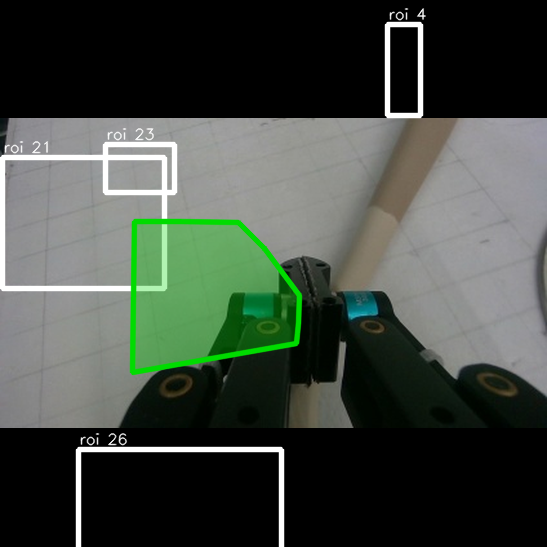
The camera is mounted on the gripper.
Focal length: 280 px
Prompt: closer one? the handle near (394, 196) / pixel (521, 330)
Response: Should be pixel (521, 330).

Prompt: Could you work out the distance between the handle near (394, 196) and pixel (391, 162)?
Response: My estimate is 23 mm.

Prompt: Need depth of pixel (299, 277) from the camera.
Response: It's about 84 mm away.

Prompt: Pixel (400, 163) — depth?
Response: The camera is 139 mm from pixel (400, 163).

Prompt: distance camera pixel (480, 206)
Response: 134 mm.

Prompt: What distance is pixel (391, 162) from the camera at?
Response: 145 mm from the camera.

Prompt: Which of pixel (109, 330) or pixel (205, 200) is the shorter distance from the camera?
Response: Pixel (109, 330), it seems.

